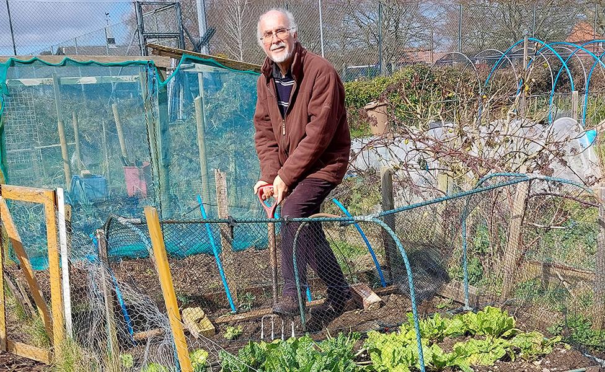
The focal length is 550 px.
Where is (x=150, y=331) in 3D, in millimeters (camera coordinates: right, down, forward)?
(-921, 883, 3354)

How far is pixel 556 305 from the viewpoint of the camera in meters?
3.65

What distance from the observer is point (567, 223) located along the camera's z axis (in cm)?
411

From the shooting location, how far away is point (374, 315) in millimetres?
3895

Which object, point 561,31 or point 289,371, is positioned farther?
point 561,31

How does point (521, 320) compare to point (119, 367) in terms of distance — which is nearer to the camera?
point (119, 367)

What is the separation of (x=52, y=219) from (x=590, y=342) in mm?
3227

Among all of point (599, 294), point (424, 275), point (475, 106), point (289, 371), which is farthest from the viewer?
point (475, 106)

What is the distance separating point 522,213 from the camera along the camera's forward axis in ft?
12.5

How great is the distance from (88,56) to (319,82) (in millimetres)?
2895

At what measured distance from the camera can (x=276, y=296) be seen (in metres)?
3.89

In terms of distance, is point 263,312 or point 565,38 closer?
point 263,312

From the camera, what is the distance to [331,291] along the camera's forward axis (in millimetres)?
3779

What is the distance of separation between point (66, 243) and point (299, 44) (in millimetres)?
1874

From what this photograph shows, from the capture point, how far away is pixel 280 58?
11.5 feet

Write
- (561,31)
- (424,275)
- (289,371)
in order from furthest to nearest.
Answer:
(561,31)
(424,275)
(289,371)

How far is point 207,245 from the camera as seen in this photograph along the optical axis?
5.03 m

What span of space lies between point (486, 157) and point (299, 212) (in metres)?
1.86

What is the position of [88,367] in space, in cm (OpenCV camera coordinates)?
(-112, 95, 290)

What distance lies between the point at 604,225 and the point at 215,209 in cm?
360

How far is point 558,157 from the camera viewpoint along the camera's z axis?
435cm

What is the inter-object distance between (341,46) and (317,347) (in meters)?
12.4

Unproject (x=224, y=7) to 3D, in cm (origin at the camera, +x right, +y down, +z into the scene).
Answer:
(-189, -429, 1329)
